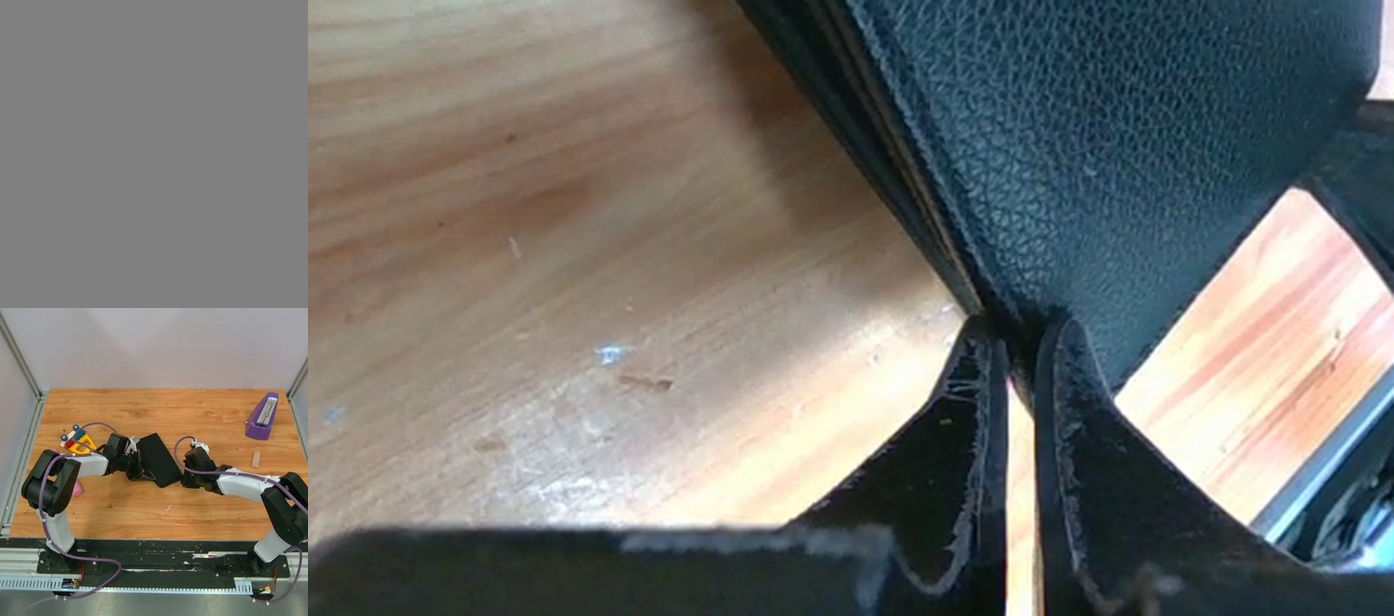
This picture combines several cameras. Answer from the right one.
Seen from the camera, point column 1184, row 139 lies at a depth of 15.5 cm.
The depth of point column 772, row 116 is 12.4 cm.
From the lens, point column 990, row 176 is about 12.4 cm away.
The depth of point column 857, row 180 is 14.0 cm.
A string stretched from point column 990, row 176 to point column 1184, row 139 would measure 4.8 cm.
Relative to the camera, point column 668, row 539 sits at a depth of 3.7 cm.
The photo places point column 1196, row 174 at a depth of 16.2 cm.
